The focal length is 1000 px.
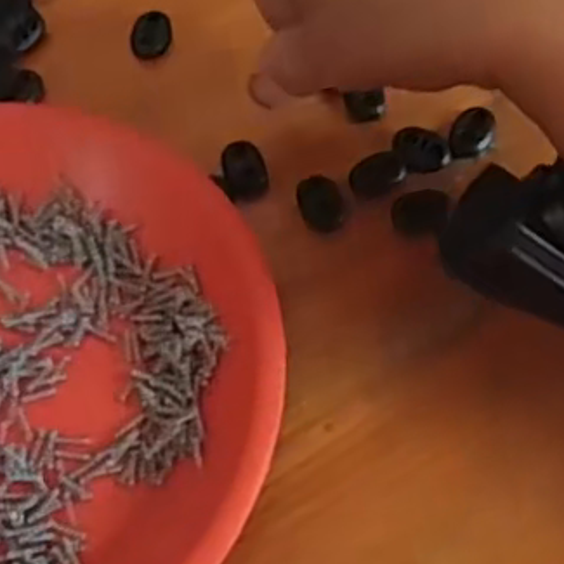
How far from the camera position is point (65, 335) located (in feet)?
1.129

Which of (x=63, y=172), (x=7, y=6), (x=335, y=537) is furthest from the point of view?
(x=7, y=6)

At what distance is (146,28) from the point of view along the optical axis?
0.396m

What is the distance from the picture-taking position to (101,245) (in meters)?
0.355

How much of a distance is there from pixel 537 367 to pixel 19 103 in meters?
0.210

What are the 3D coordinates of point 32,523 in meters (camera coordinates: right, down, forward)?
(-0.075, 0.072, 0.319)

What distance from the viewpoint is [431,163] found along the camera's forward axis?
0.366 m

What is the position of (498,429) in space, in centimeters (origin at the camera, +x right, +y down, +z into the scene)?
(7.0, 4.7, 32.4)

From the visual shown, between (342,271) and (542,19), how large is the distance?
14.1 cm

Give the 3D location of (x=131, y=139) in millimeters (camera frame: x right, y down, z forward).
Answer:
(-55, -52, 364)

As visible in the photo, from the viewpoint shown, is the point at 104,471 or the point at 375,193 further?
the point at 375,193

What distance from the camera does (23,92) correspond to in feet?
1.268

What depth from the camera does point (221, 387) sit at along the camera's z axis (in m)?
0.324

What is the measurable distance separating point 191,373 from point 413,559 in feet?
0.296

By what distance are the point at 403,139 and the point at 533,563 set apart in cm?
15.4

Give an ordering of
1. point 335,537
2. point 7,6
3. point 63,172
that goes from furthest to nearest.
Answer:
point 7,6, point 63,172, point 335,537

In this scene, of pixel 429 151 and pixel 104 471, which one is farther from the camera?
pixel 429 151

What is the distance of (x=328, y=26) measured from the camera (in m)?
0.284

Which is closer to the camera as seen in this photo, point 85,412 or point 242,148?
point 85,412

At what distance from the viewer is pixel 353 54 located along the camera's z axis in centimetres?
28.4

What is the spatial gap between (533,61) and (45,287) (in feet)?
0.625

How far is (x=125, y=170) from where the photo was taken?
36.2cm

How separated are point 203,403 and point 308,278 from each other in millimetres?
61
